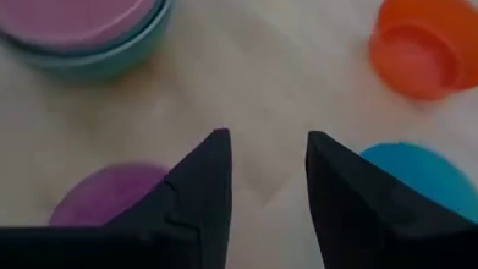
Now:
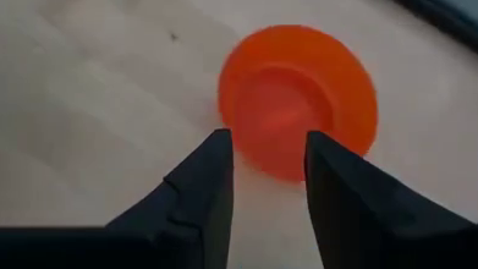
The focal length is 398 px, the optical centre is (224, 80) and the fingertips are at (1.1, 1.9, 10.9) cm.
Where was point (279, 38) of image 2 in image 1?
out of view
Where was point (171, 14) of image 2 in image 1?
out of view
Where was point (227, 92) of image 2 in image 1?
[374, 35]
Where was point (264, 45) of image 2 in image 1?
[404, 3]
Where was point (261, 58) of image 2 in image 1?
[401, 13]
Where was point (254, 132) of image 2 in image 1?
[391, 64]
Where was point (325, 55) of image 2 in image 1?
[450, 13]
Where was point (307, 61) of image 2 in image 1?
[437, 19]
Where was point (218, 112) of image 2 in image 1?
[365, 47]
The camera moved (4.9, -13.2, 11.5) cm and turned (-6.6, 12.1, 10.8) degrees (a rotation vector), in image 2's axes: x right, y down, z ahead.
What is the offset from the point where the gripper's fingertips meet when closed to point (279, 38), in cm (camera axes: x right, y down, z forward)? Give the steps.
Match in image 1: out of view, so can't triangulate
Estimated depth ≈ 31.5 cm
Right of the camera = (x − centre x) × depth ÷ focal length = (279 − 224) × 31.5 ÷ 398 = 4.4 cm
Down from the camera = (y − centre y) × depth ÷ focal length = (38 − 80) × 31.5 ÷ 398 = -3.3 cm
Offset = (right, down, depth) − fingertips = (4.4, -3.3, 31.5) − (1.1, 1.9, 10.9) = (3.3, -5.2, 20.6) cm
Between the fingers? no
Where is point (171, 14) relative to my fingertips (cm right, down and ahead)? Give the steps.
Match in image 1: out of view, so can't triangulate
Estimated depth ≈ 34.8 cm
Right of the camera = (x − centre x) × depth ÷ focal length = (171 − 224) × 34.8 ÷ 398 = -4.6 cm
Down from the camera = (y − centre y) × depth ÷ focal length = (14 − 80) × 34.8 ÷ 398 = -5.8 cm
Offset = (right, down, depth) − fingertips = (-4.6, -5.8, 34.8) − (1.1, 1.9, 10.9) = (-5.7, -7.7, 23.9) cm
Between the fingers? no
